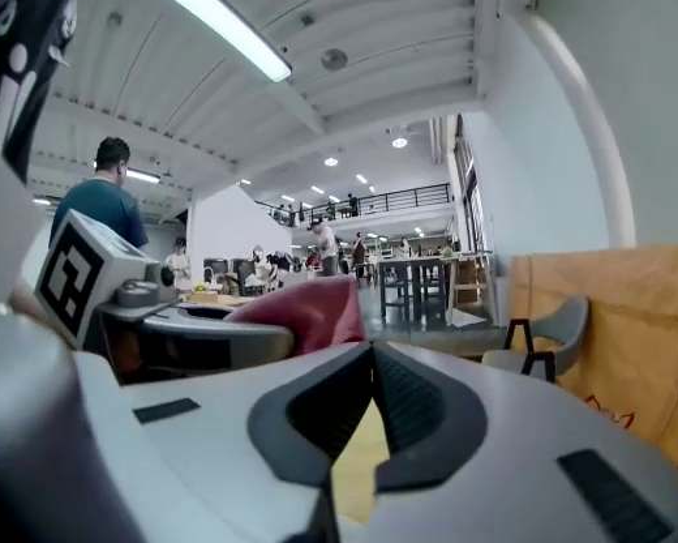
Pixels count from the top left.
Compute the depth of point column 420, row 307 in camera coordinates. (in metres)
2.407 metres
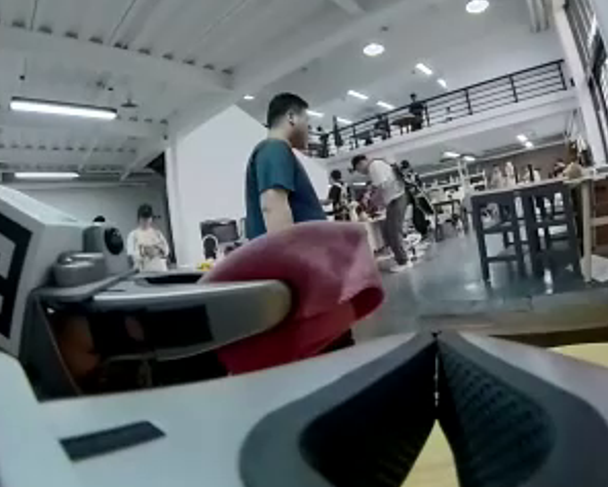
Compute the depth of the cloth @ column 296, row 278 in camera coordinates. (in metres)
0.201 metres
